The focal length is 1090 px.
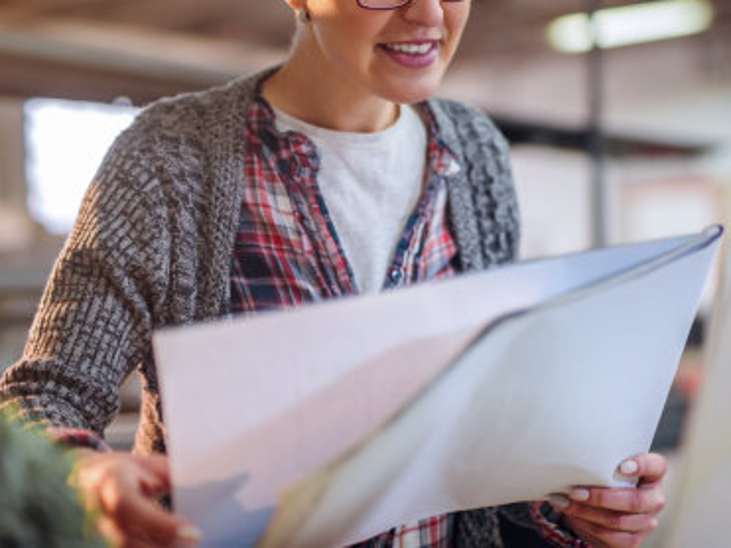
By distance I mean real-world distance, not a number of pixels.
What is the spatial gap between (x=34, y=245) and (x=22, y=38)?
199 inches

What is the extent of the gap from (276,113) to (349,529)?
0.57 metres

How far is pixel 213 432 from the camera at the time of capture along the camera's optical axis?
1.89 feet

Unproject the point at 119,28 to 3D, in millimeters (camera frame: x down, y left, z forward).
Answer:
(-2384, 2386, 10660)

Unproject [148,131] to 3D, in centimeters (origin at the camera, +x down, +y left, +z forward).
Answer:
(-14, 21, 107)

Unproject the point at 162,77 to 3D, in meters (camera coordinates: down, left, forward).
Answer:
(-0.54, 0.55, 2.99)

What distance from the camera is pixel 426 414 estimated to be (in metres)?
0.58

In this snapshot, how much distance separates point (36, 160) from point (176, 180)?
31.3ft

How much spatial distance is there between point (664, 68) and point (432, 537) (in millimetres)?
10961

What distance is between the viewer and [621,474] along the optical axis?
80cm

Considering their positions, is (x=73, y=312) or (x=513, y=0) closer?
(x=73, y=312)

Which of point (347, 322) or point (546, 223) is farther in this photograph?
point (546, 223)

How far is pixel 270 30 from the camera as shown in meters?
10.8

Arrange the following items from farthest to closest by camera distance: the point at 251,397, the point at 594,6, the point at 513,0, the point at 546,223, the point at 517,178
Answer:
1. the point at 546,223
2. the point at 513,0
3. the point at 594,6
4. the point at 517,178
5. the point at 251,397

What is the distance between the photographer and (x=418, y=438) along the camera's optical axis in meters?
0.60

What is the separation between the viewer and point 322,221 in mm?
1115

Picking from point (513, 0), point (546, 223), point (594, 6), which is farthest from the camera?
point (546, 223)

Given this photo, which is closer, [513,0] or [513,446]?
[513,446]

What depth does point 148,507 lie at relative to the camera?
25.2 inches

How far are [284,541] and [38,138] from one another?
882cm

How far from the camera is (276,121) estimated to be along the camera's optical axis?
1139 mm

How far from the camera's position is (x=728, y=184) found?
10.8 m

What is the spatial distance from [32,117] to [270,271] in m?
6.59
